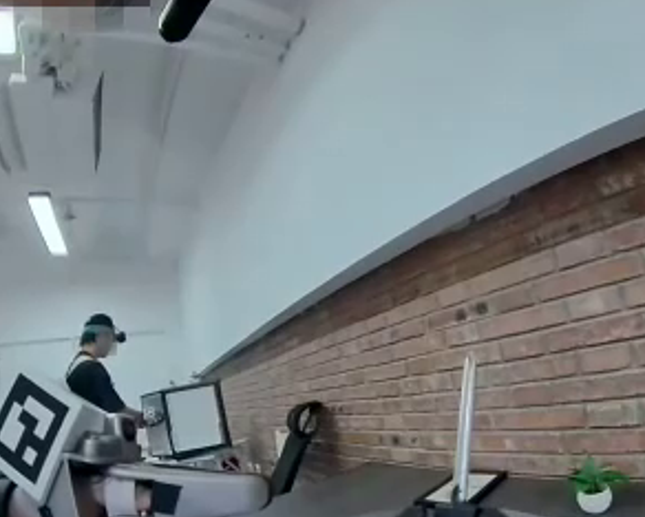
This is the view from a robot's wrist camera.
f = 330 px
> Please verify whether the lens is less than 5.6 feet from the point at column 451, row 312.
yep
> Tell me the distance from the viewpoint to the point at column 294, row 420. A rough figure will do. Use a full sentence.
The depth of the point at column 294, row 420 is 5 feet.
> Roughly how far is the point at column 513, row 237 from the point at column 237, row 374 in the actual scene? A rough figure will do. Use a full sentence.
The point at column 513, row 237 and the point at column 237, row 374 sit about 8 feet from each other.
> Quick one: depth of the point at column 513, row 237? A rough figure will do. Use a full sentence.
The camera sees the point at column 513, row 237 at a depth of 2 feet.
